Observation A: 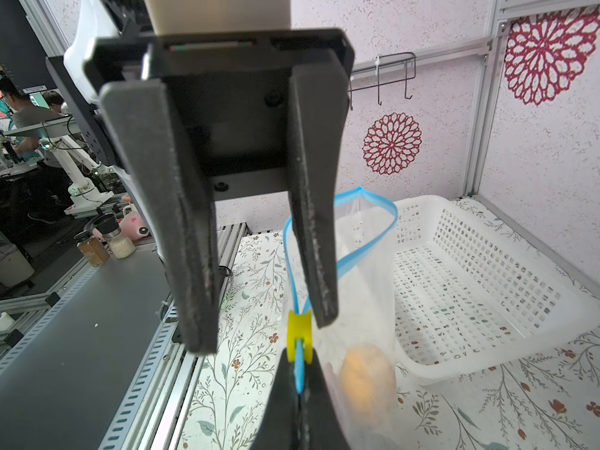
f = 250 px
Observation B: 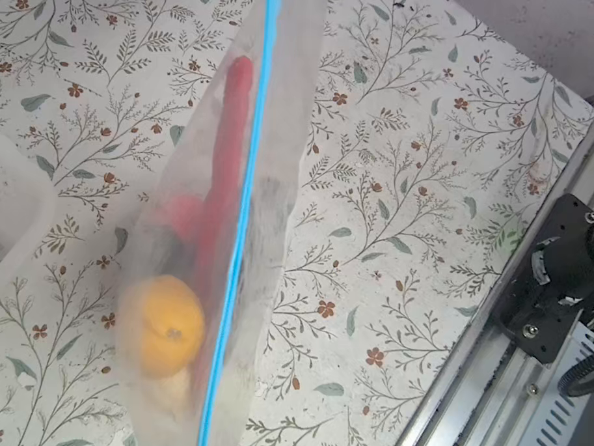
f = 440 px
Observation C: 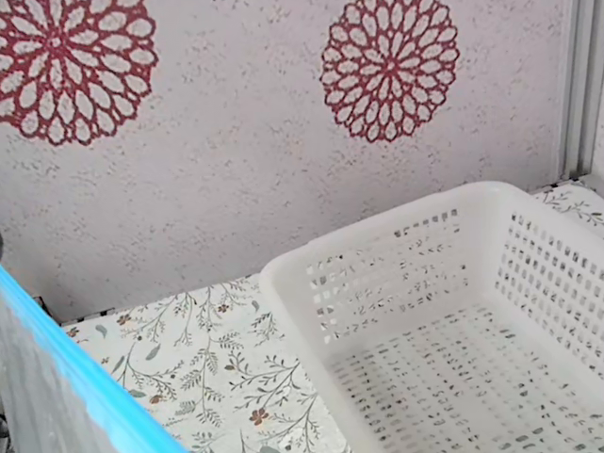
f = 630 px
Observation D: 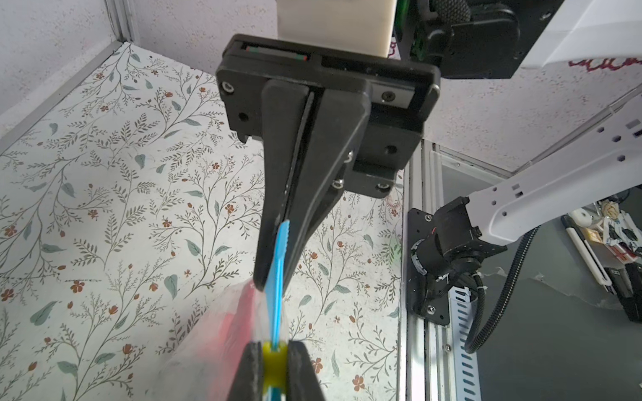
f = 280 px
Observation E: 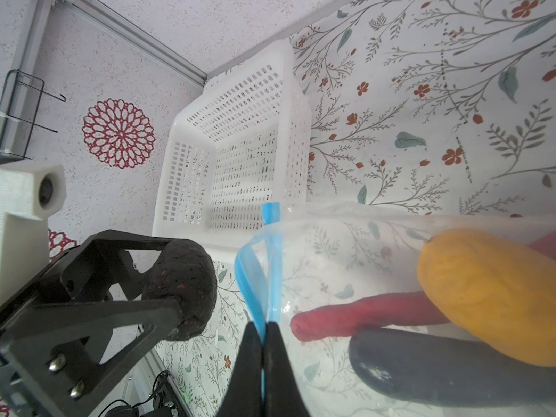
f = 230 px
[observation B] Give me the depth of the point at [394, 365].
approx. 45.5 centimetres

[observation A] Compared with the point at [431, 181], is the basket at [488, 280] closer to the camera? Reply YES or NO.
YES

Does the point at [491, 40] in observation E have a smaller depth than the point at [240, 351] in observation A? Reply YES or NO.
YES

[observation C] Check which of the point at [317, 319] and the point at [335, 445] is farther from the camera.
the point at [317, 319]

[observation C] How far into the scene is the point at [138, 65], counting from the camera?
approx. 73.0 centimetres

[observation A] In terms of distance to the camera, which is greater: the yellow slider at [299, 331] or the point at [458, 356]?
the point at [458, 356]

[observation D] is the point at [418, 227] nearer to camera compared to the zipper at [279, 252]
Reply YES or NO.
NO

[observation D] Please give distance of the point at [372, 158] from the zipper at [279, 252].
approx. 8.0 centimetres

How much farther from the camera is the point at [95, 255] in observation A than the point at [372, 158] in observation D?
63.5 centimetres

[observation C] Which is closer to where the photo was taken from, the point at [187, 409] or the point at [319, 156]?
the point at [187, 409]

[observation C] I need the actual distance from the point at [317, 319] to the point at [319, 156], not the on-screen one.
approx. 26.9 centimetres

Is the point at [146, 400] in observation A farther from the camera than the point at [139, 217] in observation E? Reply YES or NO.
NO

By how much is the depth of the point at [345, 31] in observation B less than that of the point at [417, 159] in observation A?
13.3 centimetres

